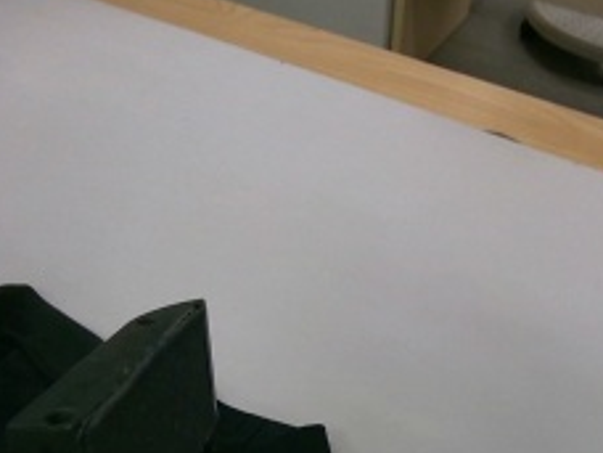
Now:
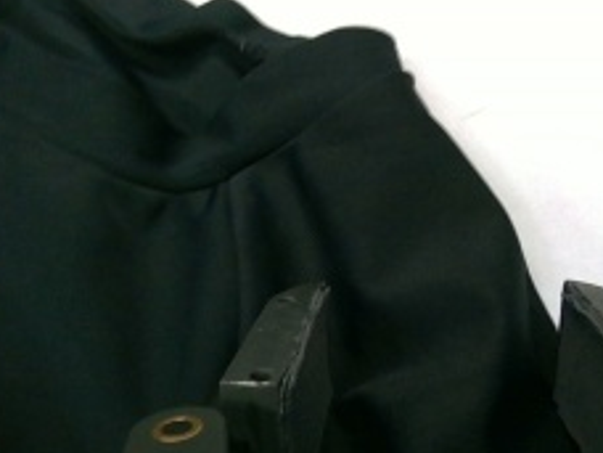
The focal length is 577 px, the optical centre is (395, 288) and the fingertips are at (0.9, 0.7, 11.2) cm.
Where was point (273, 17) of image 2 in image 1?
[237, 397]
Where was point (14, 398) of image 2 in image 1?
out of view
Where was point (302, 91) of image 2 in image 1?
out of view
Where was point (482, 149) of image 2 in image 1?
out of view
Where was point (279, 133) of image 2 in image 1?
out of view
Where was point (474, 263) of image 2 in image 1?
out of view
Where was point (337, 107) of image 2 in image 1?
out of view
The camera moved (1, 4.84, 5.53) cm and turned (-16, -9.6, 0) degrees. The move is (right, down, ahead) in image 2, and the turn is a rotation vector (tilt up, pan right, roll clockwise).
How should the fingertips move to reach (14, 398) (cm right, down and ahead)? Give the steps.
In image 1: out of view, so can't triangulate
Depth ≈ 10.7 cm
Right of the camera = (x − centre x) × depth ÷ focal length = (14 − 395) × 10.7 ÷ 577 = -7.1 cm
Down from the camera = (y − centre y) × depth ÷ focal length = (398 − 288) × 10.7 ÷ 577 = 2.0 cm
Offset = (right, down, depth) − fingertips = (-7.1, 2.0, 10.7) − (0.9, 0.7, 11.2) = (-8.0, 1.3, -0.5) cm
Between the fingers? no
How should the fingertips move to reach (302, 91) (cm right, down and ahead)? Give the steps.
In image 1: out of view, so can't triangulate
Depth ≈ 13.5 cm
Right of the camera = (x − centre x) × depth ÷ focal length = (302 − 395) × 13.5 ÷ 577 = -2.2 cm
Down from the camera = (y − centre y) × depth ÷ focal length = (91 − 288) × 13.5 ÷ 577 = -4.6 cm
Offset = (right, down, depth) − fingertips = (-2.2, -4.6, 13.5) − (0.9, 0.7, 11.2) = (-3.1, -5.3, 2.3) cm
Between the fingers? no
